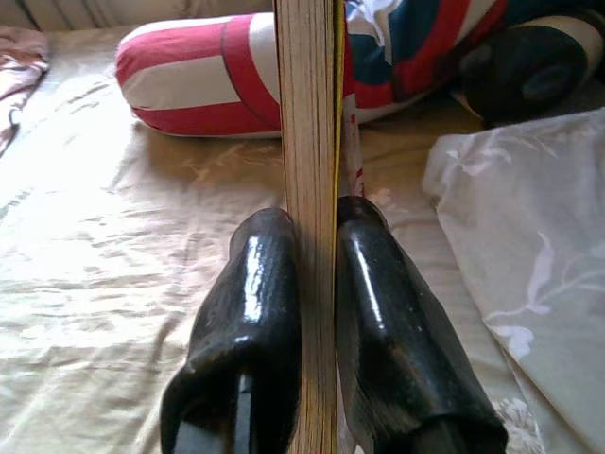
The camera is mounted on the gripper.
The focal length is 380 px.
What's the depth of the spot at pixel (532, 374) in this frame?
34.2 cm
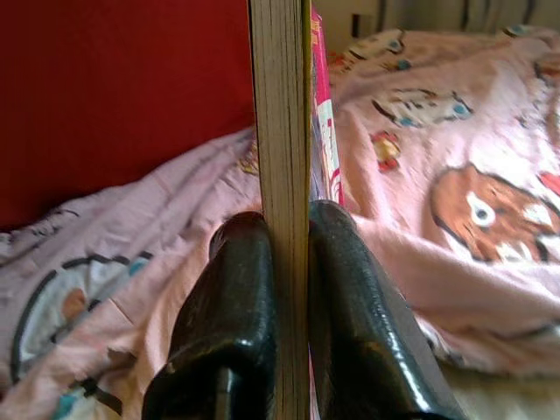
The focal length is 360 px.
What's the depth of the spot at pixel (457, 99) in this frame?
79.1 cm
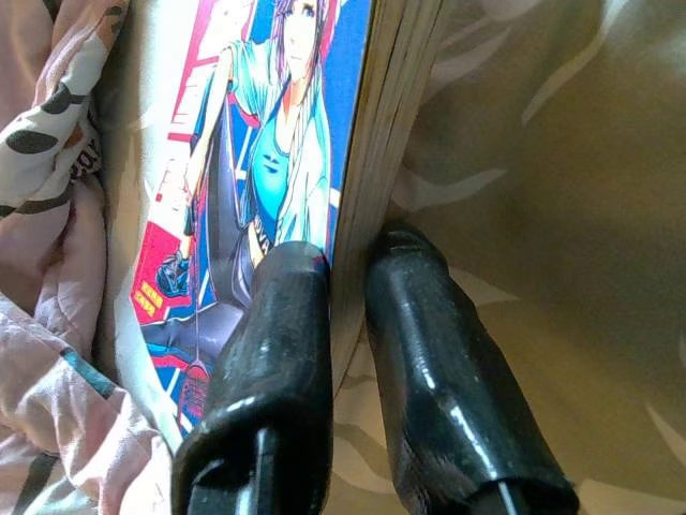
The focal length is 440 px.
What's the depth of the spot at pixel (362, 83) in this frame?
7.2 cm
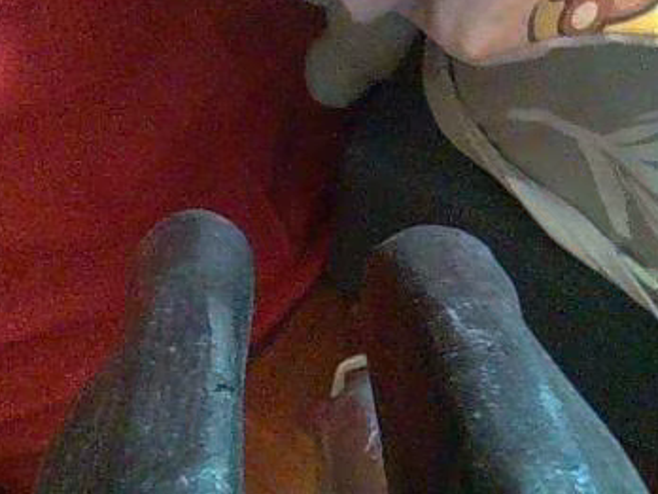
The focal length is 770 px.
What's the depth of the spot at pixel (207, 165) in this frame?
45.5 cm
